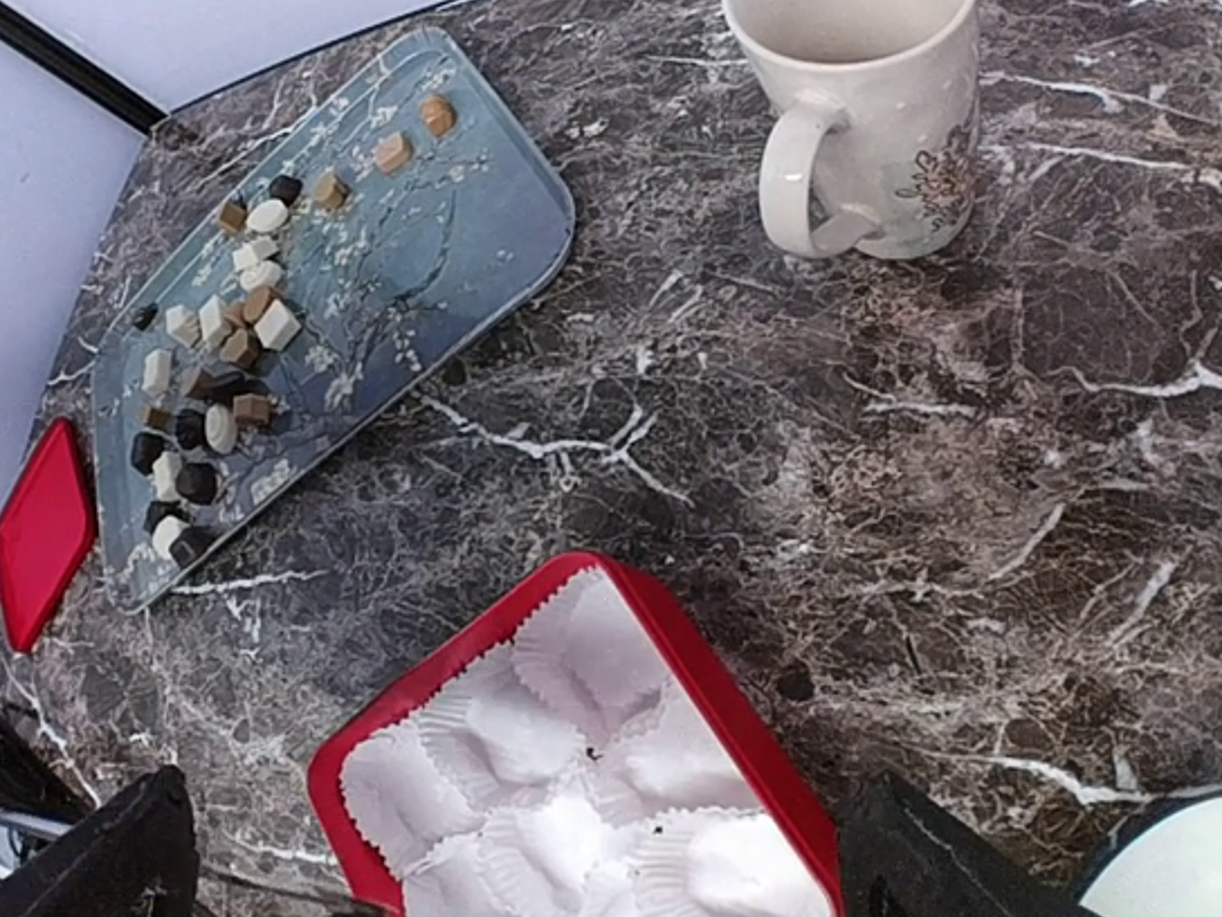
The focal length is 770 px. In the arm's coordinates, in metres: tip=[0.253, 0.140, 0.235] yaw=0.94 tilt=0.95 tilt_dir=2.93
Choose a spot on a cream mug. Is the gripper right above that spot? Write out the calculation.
Cream mug: at (852, 3)
Where the gripper would land: (802, 753)
Error right in the image ≈ 0.085 m
Error up in the image ≈ 0.272 m
Image right, in the arm's axes = (cos(yaw), sin(yaw)) = (cos(0.94), sin(0.94)) = (0.590, 0.808)
Image up, in the arm's axes = (-sin(yaw), cos(yaw)) = (-0.808, 0.590)
Move = error right · image right + error up · image up = 0.085 · (0.590, 0.808) + 0.272 · (-0.808, 0.590) = (-0.170, 0.229) m
Target = tip + move = (0.253, 0.140) + (-0.170, 0.229) = (0.083, 0.369) m
Distance to move = √((-0.170)² + 0.229²) = 0.285 m
Lined up (within 0.02 m)? 0.285 ≥ 0.02, so no
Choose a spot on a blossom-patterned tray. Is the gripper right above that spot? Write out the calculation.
Blossom-patterned tray: at (436, 246)
Where the gripper would land: (802, 753)
Error right in the image ≈ -0.184 m
Error up in the image ≈ 0.301 m
Image right, in the arm's axes = (cos(yaw), sin(yaw)) = (cos(0.94), sin(0.94)) = (0.590, 0.808)
Image up, in the arm's axes = (-sin(yaw), cos(yaw)) = (-0.808, 0.590)
Move = error right · image right + error up · image up = -0.184 · (0.590, 0.808) + 0.301 · (-0.808, 0.590) = (-0.352, 0.029) m
Target = tip + move = (0.253, 0.140) + (-0.352, 0.029) = (-0.099, 0.169) m
Distance to move = √((-0.352)² + 0.029²) = 0.353 m
Lined up (within 0.02 m)? 0.353 ≥ 0.02, so no
